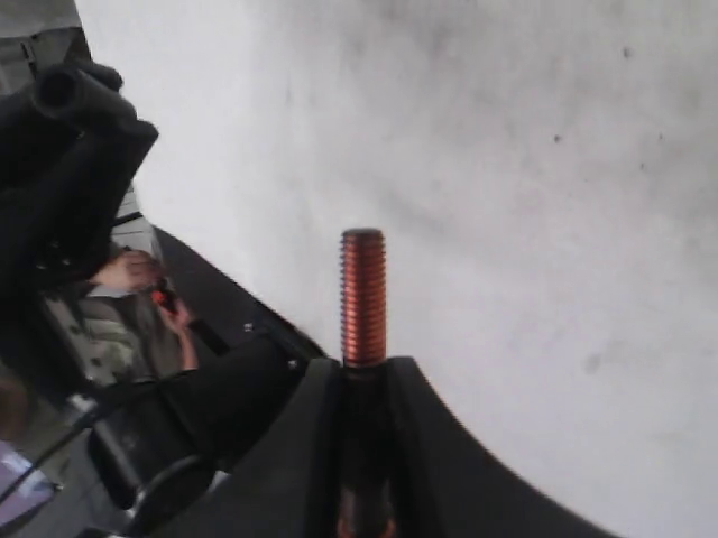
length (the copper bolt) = 1.1 inches
